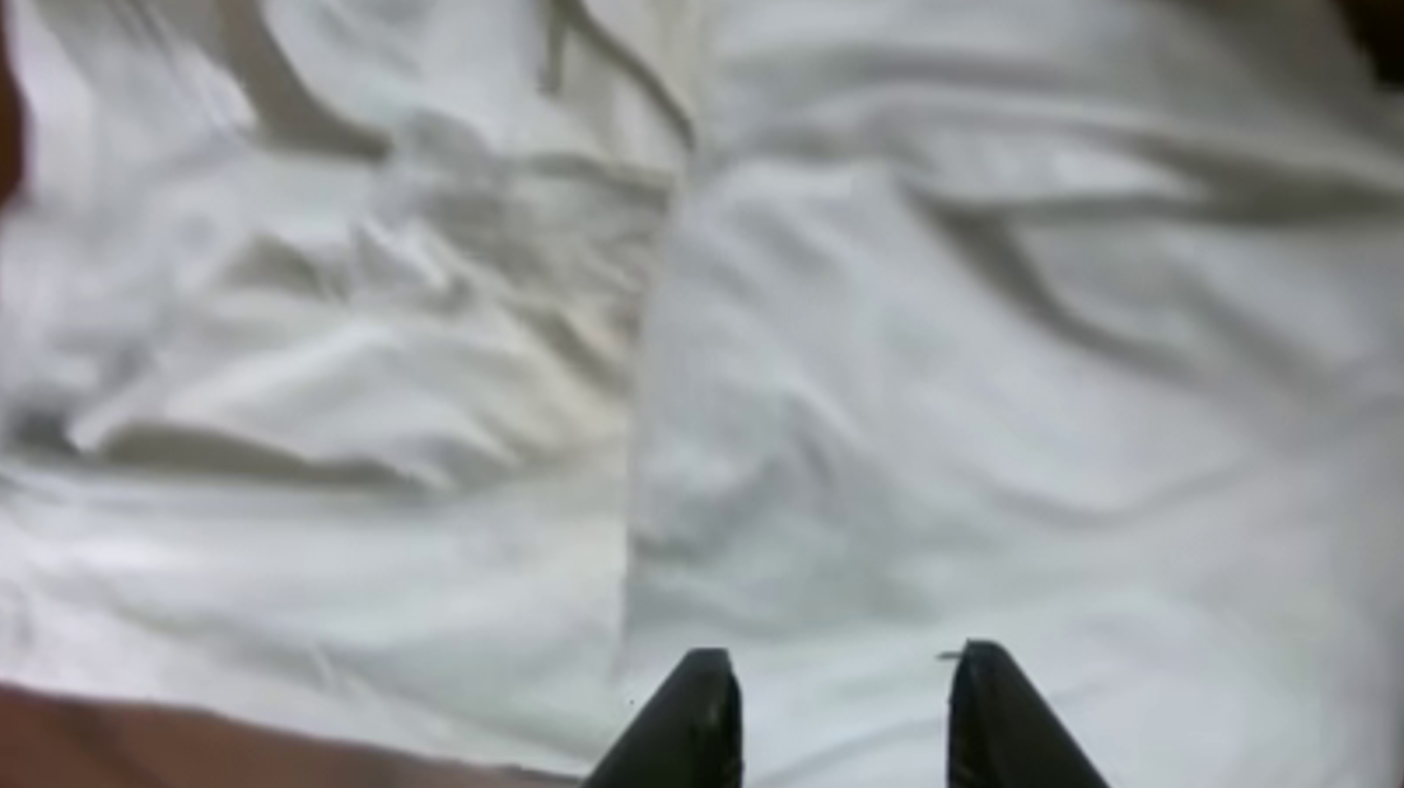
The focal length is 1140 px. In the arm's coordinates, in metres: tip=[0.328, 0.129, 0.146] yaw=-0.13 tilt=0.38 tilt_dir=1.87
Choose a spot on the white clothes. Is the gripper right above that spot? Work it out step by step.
White clothes: at (961, 327)
Where the gripper would land: (955, 450)
Error right in the image ≈ 0.001 m
Error up in the image ≈ 0.023 m
Image right, in the arm's axes = (cos(yaw), sin(yaw)) = (cos(-0.13), sin(-0.13)) = (0.992, -0.130)
Image up, in the arm's axes = (-sin(yaw), cos(yaw)) = (0.130, 0.992)
Move = error right × image right + error up × image up = 0.001 × (0.992, -0.130) + 0.023 × (0.130, 0.992) = (0.004, 0.023) m
New position = tip + move = (0.328, 0.129) + (0.004, 0.023) = (0.332, 0.152) m
Distance to move = √(0.004² + 0.023²) = 0.023 m
Lined up (within 0.02 m)? 0.023 ≥ 0.02, so no
